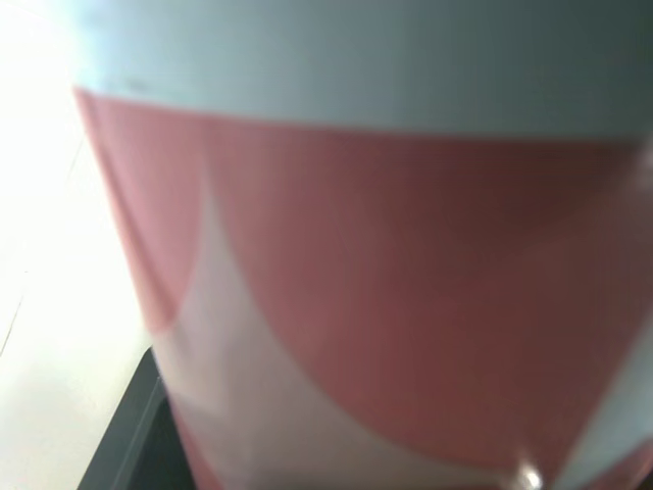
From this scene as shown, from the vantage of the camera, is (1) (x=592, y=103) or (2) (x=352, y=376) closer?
(2) (x=352, y=376)

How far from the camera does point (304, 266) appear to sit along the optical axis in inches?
3.92

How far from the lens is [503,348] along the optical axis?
0.10 metres

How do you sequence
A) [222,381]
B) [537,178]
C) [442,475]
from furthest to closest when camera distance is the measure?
[537,178] > [222,381] > [442,475]

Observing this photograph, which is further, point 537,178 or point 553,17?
point 537,178

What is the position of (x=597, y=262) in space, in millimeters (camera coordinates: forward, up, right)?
(110, -5, 75)

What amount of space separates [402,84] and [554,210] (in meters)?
0.07

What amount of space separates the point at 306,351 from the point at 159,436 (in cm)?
3.4

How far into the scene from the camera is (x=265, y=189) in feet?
0.38

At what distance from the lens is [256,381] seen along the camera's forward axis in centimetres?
9.0

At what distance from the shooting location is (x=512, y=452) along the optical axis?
0.08 meters

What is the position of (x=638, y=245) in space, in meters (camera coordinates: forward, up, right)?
(0.102, 0.000, 0.080)

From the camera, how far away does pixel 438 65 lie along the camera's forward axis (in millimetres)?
134

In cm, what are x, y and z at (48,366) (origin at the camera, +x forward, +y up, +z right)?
(15.9, -4.9, -11.2)

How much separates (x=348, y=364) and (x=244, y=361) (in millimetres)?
25

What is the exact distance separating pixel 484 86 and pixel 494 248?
0.05 meters

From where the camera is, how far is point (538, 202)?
0.393 feet

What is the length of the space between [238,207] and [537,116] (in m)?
0.10

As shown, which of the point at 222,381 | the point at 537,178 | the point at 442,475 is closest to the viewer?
the point at 442,475

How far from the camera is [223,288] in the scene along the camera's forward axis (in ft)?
0.46

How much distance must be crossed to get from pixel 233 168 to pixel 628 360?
12.3cm

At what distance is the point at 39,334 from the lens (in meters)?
0.16
